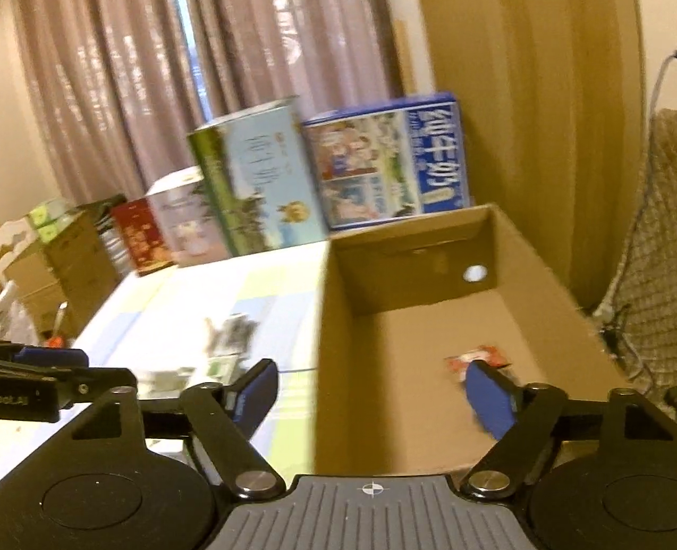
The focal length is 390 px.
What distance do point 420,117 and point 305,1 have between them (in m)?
1.038

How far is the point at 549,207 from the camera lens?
2.649 ft

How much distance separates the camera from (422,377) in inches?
16.97

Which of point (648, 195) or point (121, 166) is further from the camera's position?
point (121, 166)

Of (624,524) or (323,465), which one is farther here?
(323,465)

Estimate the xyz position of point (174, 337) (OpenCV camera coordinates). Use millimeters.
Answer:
(-272, 102, 617)

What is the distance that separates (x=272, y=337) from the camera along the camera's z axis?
56.2 cm

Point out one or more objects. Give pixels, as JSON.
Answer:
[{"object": "red snack packet", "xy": [471, 356]}, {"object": "open cardboard box", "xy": [338, 329]}]

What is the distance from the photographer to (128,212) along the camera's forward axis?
0.765m

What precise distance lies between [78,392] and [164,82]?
168.0 cm

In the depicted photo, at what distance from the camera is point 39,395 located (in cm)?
13.7

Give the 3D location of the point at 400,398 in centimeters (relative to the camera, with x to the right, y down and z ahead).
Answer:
(6.6, 13.4, 41.5)

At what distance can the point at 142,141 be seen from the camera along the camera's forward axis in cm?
158.7

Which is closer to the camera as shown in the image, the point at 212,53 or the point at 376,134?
the point at 376,134

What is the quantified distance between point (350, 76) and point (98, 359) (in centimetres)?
134.7

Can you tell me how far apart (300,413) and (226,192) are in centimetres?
45.6

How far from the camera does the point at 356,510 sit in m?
0.052

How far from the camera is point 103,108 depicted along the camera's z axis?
1.493 m
